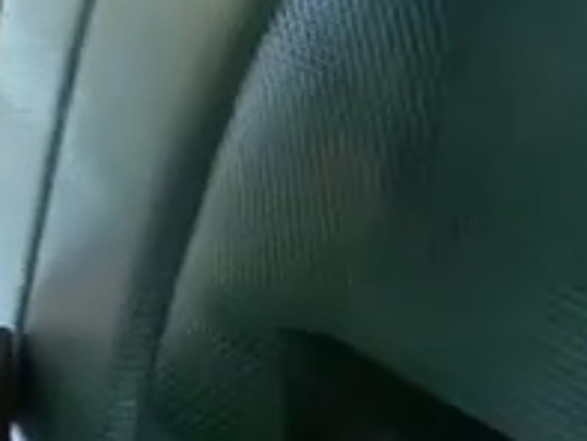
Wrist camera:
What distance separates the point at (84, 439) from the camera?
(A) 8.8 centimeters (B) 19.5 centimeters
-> (A) 8.8 centimeters
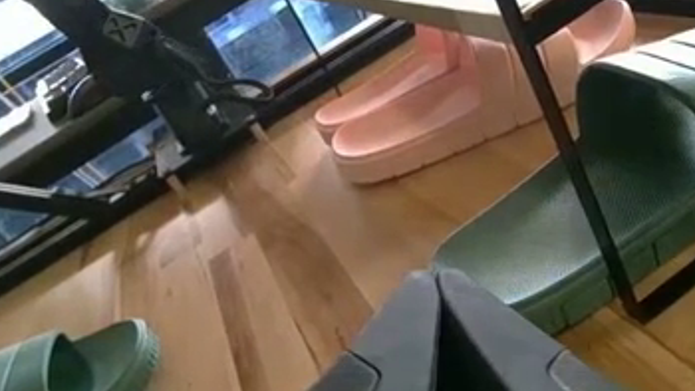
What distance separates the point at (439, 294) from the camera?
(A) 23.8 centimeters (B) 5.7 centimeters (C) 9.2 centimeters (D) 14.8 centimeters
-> (C) 9.2 centimeters
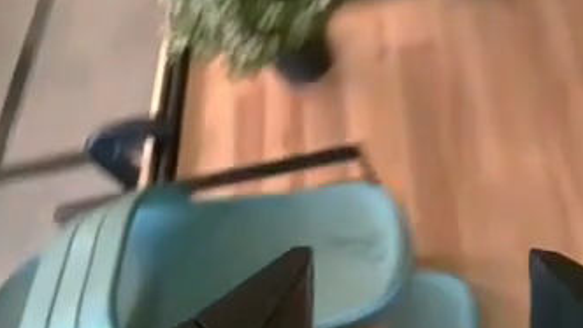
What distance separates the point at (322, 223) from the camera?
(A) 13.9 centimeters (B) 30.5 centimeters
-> (B) 30.5 centimeters
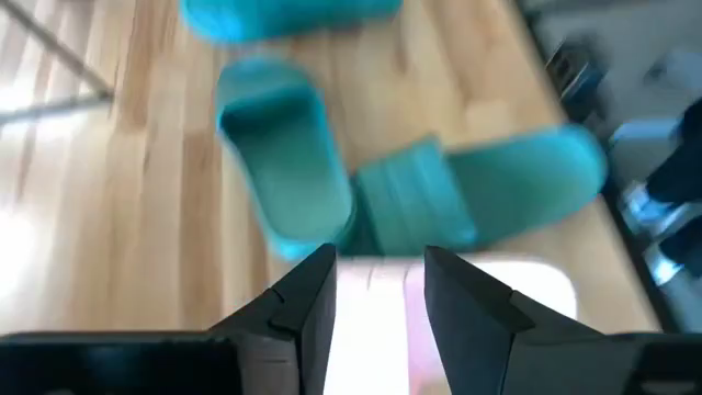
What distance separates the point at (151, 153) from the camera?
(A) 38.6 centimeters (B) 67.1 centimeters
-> (A) 38.6 centimeters
